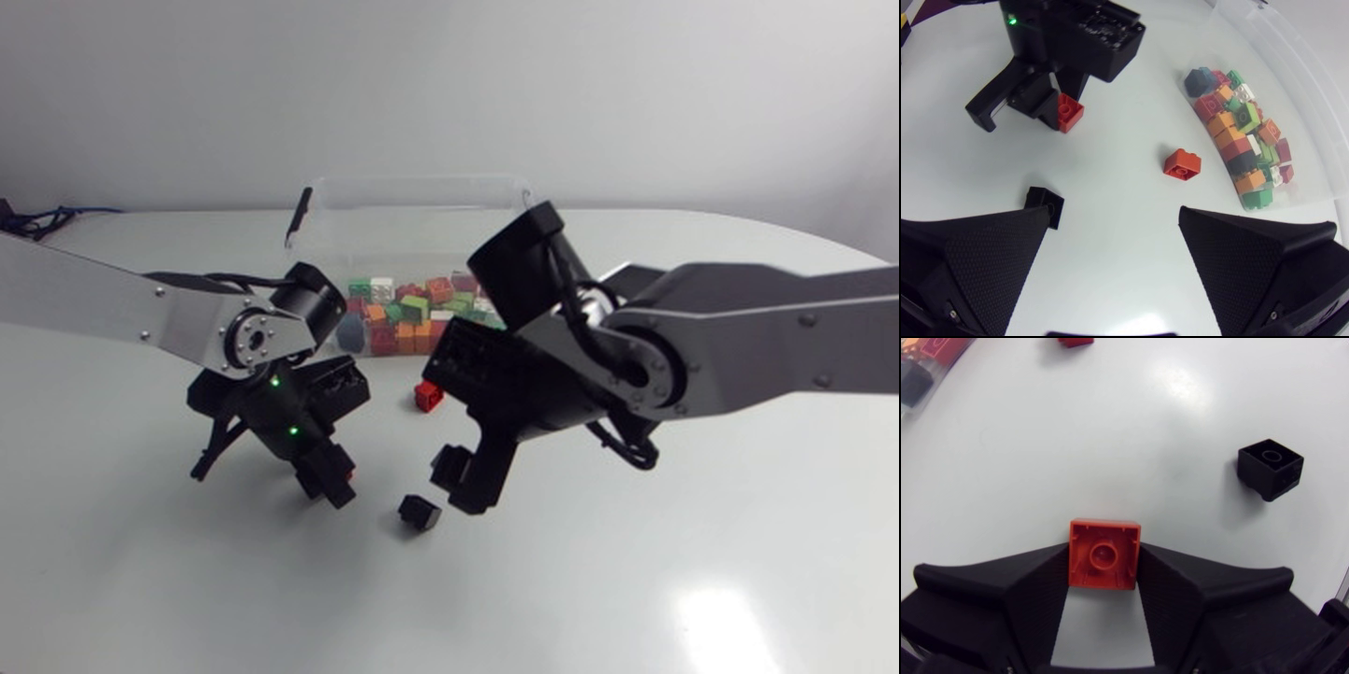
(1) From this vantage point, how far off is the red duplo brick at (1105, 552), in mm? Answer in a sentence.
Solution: The estimated depth of the red duplo brick at (1105, 552) from the camera is 101 millimeters.
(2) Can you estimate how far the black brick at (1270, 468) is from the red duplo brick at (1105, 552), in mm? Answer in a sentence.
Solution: The direct distance between the red duplo brick at (1105, 552) and the black brick at (1270, 468) works out to 95 millimeters.
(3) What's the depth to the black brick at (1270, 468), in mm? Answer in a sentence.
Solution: The black brick at (1270, 468) appears at a camera distance of 89 millimeters.
